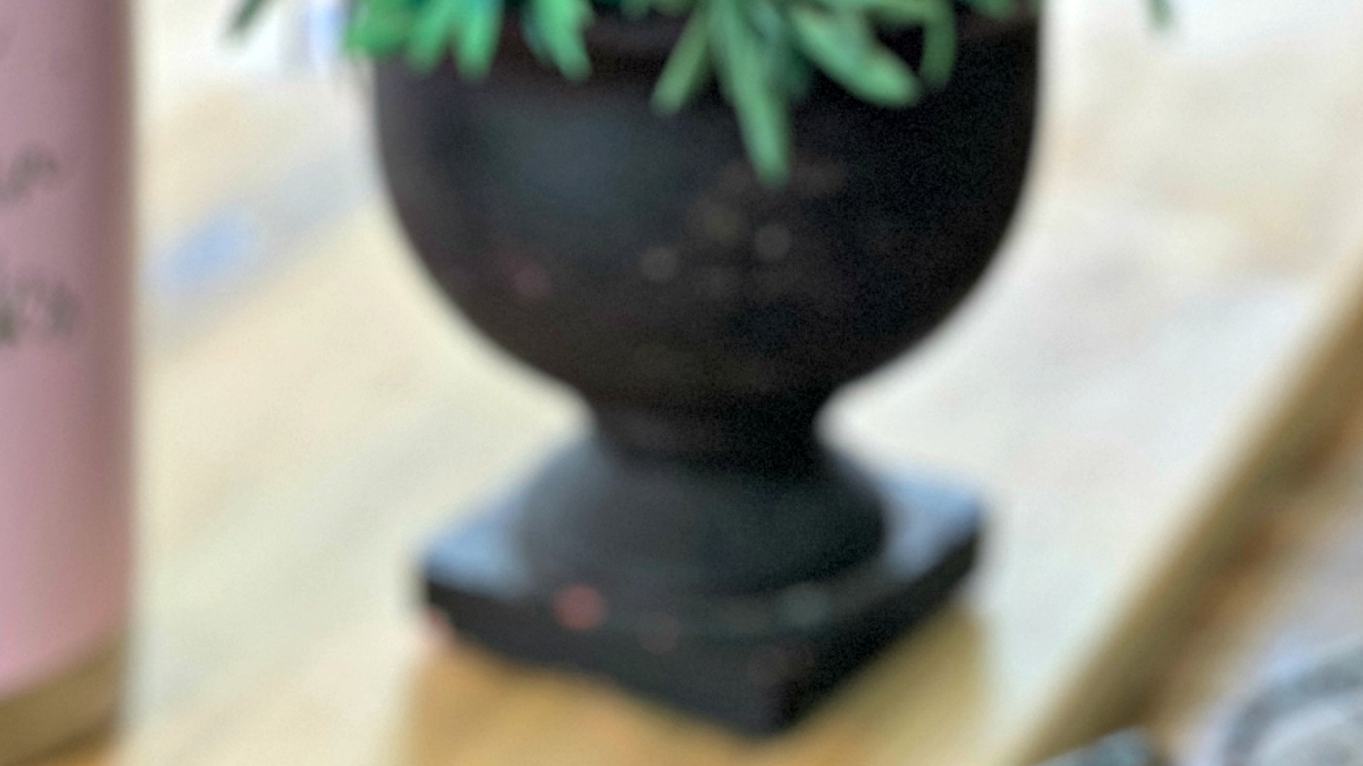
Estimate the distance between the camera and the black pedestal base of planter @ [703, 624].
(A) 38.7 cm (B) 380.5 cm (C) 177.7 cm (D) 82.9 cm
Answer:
(D)
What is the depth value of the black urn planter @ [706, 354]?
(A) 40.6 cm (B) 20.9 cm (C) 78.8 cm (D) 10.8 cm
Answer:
(C)
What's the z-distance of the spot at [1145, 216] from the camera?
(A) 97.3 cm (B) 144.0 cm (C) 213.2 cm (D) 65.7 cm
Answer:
(A)
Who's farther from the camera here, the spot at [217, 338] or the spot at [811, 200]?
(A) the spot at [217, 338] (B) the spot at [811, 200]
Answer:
(A)
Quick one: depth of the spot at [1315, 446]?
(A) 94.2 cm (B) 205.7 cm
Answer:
(A)
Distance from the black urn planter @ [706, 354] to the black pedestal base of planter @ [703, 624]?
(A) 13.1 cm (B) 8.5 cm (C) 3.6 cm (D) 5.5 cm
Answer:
(D)
